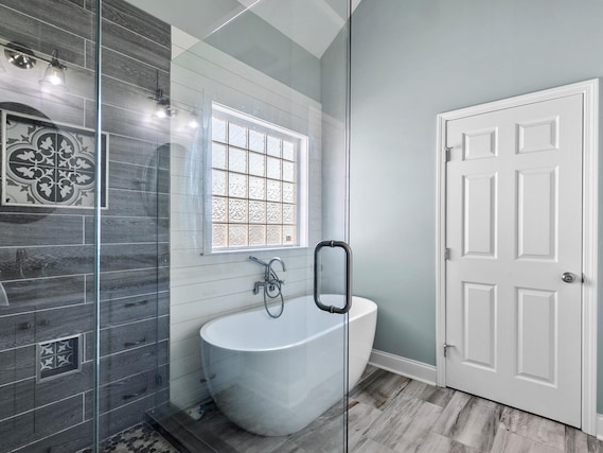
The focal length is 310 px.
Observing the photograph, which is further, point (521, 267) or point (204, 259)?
point (521, 267)

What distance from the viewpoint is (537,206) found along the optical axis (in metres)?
2.02

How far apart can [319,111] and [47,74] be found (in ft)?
3.77

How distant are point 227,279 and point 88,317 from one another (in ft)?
2.13

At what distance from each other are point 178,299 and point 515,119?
7.69 ft

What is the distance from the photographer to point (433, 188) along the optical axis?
95.5 inches

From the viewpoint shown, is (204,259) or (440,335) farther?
(440,335)

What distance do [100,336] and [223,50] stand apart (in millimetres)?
1418

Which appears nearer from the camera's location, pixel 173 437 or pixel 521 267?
pixel 173 437

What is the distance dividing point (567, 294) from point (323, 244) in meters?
1.65

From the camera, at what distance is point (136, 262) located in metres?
1.46

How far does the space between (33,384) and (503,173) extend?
2795 mm

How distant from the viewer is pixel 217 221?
4.70 ft

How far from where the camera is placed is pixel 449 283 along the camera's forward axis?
235cm

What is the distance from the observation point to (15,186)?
47.9 inches

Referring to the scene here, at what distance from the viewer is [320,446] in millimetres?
1341

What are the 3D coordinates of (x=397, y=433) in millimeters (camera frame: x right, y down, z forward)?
(558, 1197, 1821)

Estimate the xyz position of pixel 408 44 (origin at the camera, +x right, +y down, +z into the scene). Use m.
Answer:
(0.88, -1.50, 2.58)

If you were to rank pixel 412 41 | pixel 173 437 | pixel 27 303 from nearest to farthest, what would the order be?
pixel 27 303 < pixel 173 437 < pixel 412 41

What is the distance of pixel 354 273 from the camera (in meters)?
2.81

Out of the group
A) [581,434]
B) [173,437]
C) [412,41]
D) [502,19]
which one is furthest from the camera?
[412,41]

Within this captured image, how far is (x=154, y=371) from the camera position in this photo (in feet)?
4.92

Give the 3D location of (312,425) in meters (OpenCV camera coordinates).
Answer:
(0.05, 0.87, 1.37)
